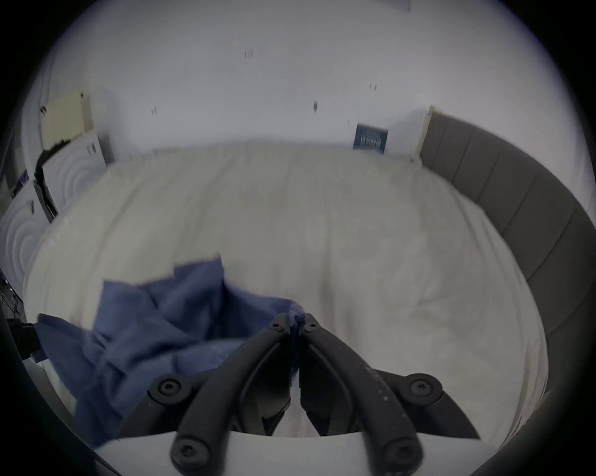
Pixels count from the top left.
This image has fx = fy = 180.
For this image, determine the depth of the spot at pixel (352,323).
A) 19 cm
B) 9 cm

A

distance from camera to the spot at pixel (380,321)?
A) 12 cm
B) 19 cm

B

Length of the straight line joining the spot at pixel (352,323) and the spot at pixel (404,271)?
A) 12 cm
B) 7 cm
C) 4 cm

A

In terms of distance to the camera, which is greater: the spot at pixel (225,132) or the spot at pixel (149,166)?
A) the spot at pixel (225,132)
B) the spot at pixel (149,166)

A

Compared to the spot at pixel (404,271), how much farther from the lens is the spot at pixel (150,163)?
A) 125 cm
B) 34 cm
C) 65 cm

B

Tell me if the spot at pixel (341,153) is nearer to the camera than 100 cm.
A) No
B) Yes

B

